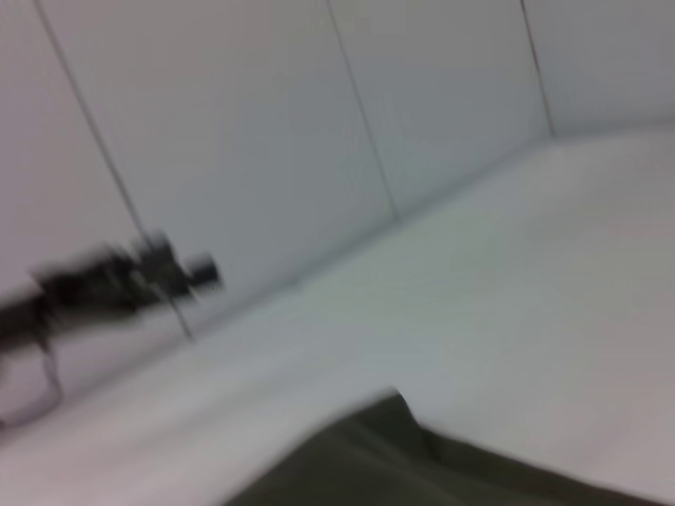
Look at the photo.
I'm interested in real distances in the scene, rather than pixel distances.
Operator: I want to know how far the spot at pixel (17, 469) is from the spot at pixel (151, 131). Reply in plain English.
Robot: About 41.2cm.
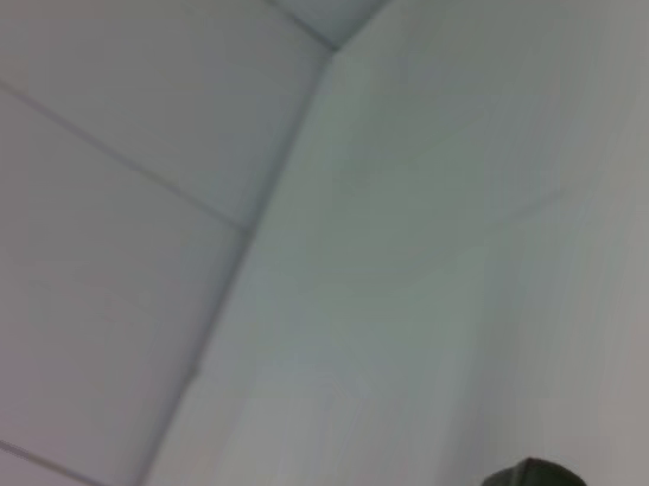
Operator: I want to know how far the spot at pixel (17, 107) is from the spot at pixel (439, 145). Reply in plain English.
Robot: About 57.5cm.
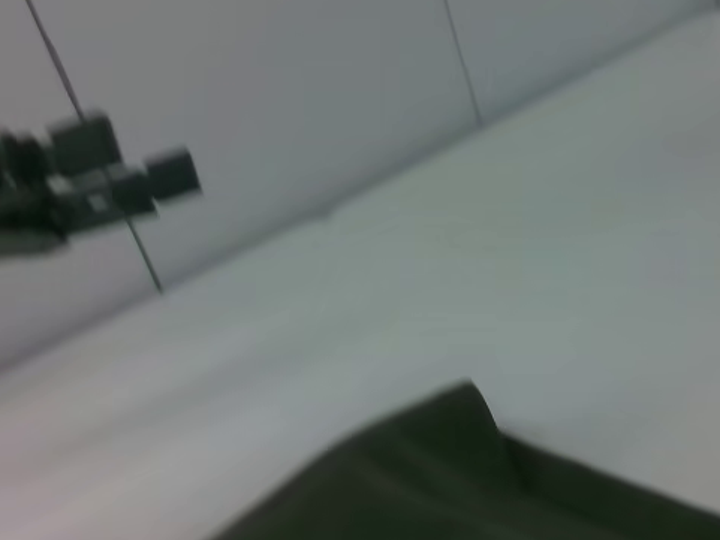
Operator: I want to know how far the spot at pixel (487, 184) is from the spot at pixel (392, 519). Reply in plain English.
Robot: About 43.2cm.
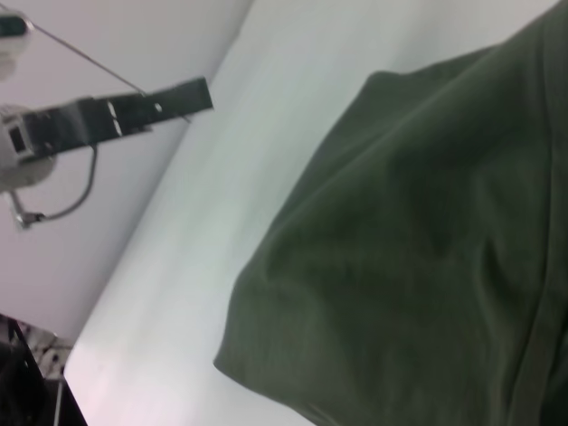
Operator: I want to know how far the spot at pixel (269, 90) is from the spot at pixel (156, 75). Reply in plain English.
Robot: About 31.3cm.
